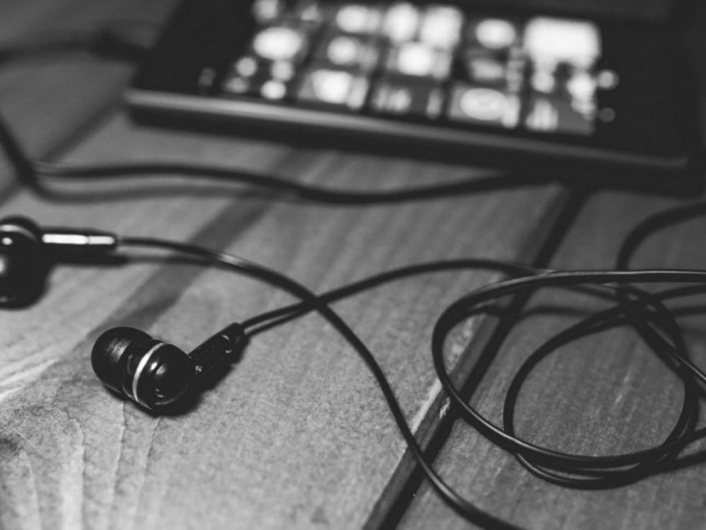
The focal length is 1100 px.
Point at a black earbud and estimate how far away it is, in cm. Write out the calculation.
Pixel: (159, 364)
Opposite edges: (95, 370), (233, 359)
Apparent size = sqrt((233 - 95)^2 + (370 - 359)^2) = 138 px
Physical size: about 2.2 cm
Depth = focal length * physical size / apparent size = 1100 * 2.2 / 138 = 17.5 cm
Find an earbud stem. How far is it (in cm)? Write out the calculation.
Pixel: (79, 240)
Opposite edges: (42, 238), (116, 242)
Apparent size = sqrt((116 - 42)^2 + (242 - 238)^2) = 74 px
Physical size: about 1.4 cm
Depth = focal length * physical size / apparent size = 1100 * 1.4 / 74 = 20.8 cm
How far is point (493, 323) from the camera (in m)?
0.198
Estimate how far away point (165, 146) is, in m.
0.247
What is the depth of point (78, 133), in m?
0.252
